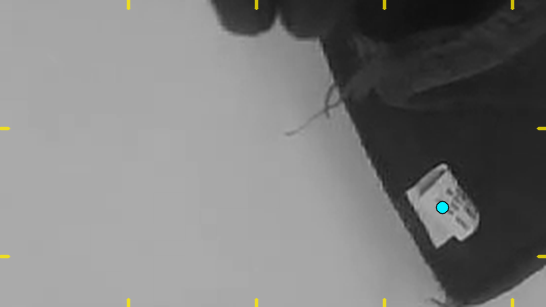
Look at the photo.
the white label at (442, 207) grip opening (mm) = 18
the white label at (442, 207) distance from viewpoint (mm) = 335
